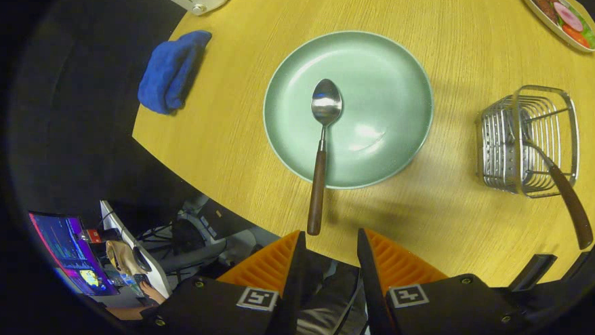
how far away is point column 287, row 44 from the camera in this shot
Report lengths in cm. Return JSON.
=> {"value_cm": 29.8}
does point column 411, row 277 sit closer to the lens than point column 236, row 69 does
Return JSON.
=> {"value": true}
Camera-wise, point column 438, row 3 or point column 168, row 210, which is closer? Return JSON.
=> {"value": "point column 438, row 3"}
